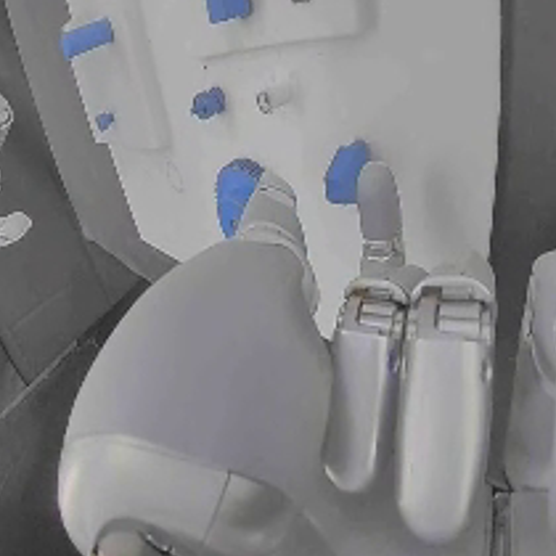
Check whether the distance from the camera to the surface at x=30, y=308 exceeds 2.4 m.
No.
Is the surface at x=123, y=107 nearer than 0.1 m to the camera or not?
No.
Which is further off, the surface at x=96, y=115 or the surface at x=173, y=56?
The surface at x=96, y=115.
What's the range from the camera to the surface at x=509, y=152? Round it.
0.12 m.
